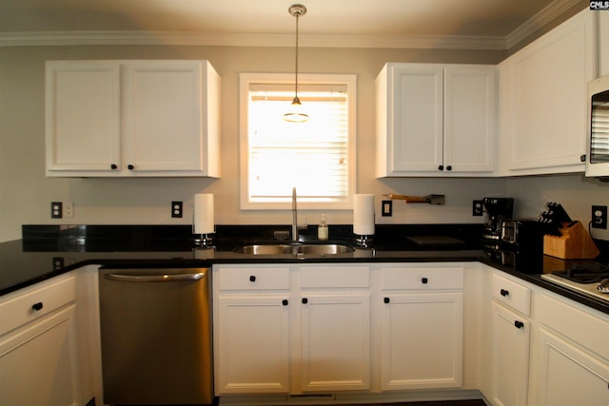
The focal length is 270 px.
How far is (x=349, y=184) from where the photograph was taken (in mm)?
2160

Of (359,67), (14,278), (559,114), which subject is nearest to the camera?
(14,278)

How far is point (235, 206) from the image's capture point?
2154 millimetres

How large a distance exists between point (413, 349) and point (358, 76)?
6.44 feet

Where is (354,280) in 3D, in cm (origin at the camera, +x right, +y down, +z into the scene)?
(29, 44, 154)

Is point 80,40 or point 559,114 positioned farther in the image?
point 80,40

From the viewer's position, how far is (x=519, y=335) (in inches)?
51.1

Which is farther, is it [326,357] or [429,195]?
[429,195]

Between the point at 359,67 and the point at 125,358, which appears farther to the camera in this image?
the point at 359,67

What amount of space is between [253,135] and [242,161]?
0.23 m

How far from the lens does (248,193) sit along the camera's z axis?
7.06 feet

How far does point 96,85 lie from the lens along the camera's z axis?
5.84 ft

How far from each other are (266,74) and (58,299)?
1.93 metres

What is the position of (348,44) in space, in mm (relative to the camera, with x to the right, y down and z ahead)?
(350, -1259, 2123)

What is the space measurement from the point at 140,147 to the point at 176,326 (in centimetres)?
117

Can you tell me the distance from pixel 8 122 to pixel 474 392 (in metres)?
3.81

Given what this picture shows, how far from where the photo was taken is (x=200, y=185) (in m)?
2.13

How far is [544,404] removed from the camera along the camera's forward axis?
1.17m

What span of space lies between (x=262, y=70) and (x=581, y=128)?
2.01 m

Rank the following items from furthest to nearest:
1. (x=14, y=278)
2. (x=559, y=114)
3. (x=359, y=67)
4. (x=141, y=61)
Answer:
(x=359, y=67), (x=141, y=61), (x=559, y=114), (x=14, y=278)

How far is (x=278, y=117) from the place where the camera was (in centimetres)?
215

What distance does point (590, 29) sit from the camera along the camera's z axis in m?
1.27

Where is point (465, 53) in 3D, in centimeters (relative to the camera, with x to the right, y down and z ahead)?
(131, -121, 218)
